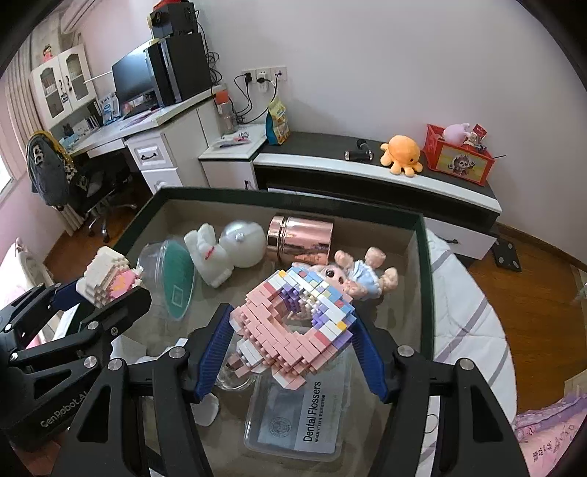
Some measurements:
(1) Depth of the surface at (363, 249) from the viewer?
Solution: about 0.210m
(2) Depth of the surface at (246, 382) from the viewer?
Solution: about 0.144m
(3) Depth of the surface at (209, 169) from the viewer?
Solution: about 1.036m
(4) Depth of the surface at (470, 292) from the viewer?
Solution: about 0.169m
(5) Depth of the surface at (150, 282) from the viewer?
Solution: about 0.150m
